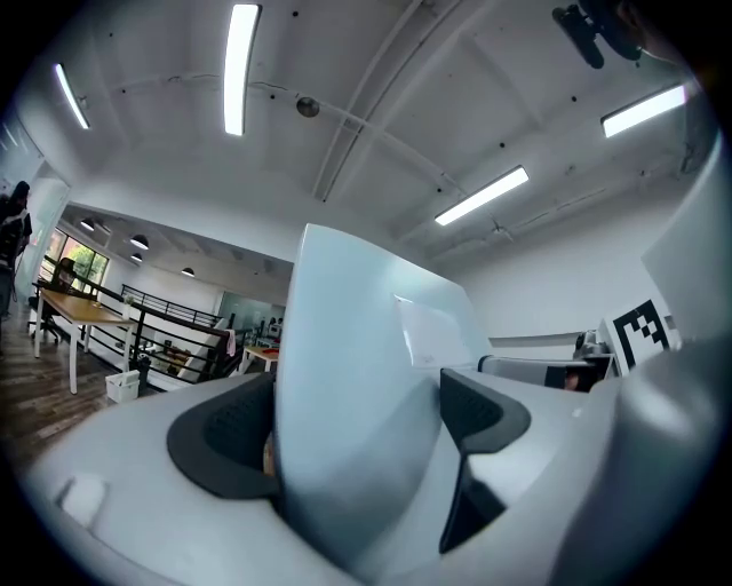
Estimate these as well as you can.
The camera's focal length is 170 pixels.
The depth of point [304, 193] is 107.7 inches.
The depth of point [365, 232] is 125.0 inches.
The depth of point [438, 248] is 141.1 inches.
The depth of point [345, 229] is 117.8 inches.
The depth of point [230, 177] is 84.4 inches.
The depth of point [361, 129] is 64.4 inches.
